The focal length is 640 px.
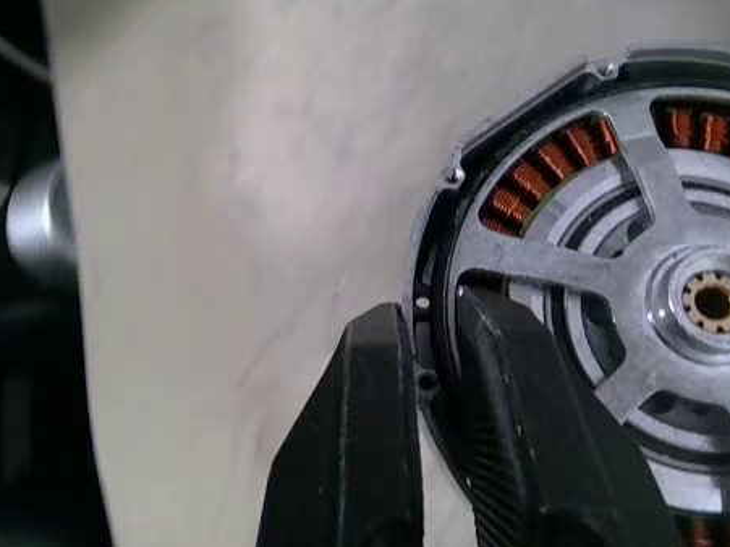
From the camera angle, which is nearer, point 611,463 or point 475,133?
point 611,463

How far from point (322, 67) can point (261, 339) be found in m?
0.076

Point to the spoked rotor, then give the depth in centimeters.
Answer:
(708,306), 9.3 centimeters

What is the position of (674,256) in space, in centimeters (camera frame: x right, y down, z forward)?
(4.7, -0.2, 9.5)

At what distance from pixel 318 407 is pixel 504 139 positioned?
61mm

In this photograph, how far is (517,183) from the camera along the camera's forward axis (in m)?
0.107

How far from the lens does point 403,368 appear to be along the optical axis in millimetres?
75

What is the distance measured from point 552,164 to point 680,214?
0.85 inches

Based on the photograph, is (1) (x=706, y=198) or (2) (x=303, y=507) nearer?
(2) (x=303, y=507)

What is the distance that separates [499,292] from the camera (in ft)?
0.341

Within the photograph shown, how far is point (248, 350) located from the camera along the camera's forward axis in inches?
6.28

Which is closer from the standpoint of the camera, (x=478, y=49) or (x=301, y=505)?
(x=301, y=505)

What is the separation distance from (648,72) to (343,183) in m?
0.080

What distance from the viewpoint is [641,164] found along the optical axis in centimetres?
10.0

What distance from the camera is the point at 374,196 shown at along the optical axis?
0.160 metres

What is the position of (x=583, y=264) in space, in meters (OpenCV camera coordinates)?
(0.034, -0.001, 0.098)

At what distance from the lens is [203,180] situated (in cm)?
17.9

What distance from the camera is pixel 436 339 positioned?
0.103 meters
